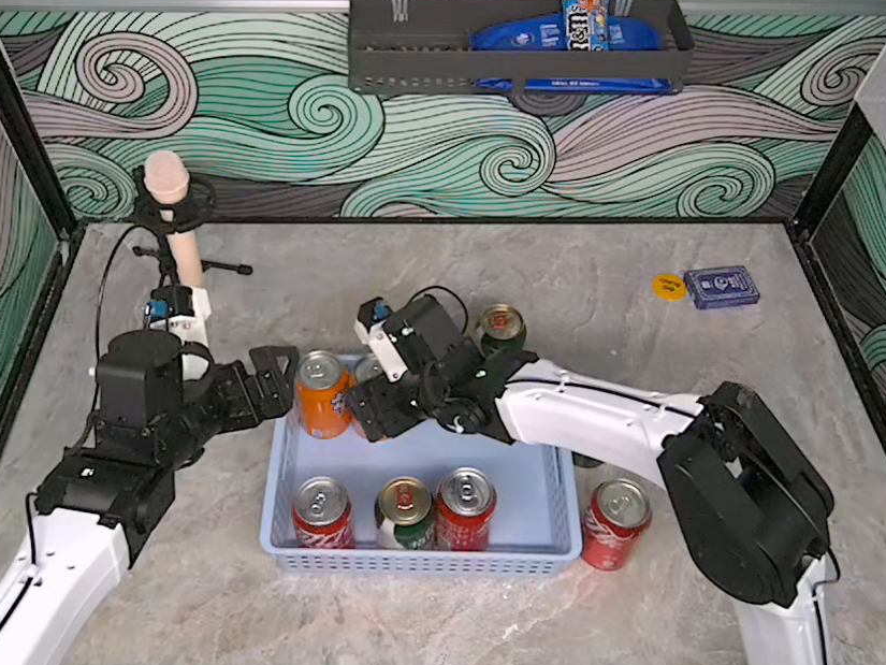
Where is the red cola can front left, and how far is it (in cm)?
(322, 507), 80.9 cm
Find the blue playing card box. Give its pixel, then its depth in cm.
(729, 285), 113.3 cm
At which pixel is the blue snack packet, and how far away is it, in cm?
(586, 19), 91.9 cm
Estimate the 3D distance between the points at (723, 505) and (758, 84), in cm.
77.8
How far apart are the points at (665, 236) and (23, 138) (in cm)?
97.3
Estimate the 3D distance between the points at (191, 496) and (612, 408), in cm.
56.3
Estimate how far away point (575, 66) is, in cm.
90.7
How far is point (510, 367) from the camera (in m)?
0.709
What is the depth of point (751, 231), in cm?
123.8
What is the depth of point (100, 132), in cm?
116.6
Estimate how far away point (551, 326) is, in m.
1.104
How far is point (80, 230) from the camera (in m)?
1.257
